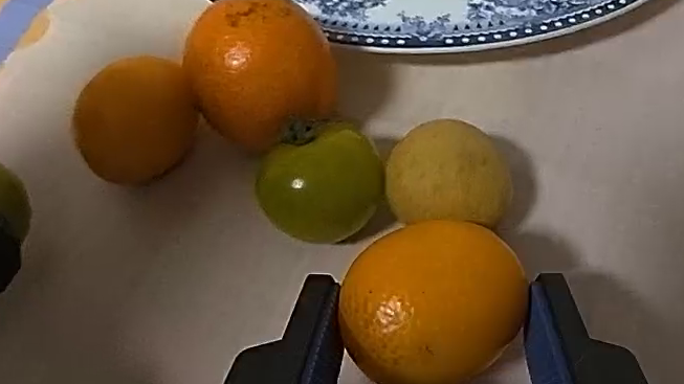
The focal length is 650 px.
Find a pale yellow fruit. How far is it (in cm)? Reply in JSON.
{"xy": [447, 175], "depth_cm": 13.9}
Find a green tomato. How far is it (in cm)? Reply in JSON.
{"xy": [320, 183], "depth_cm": 13.8}
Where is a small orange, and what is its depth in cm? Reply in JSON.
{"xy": [434, 303], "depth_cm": 10.4}
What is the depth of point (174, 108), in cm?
15.6
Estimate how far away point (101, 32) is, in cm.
20.9
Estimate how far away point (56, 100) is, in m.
0.19
